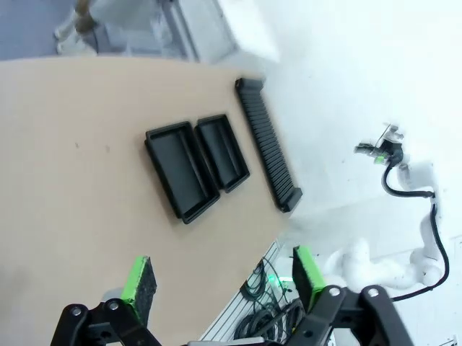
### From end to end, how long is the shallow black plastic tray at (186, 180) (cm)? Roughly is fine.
19

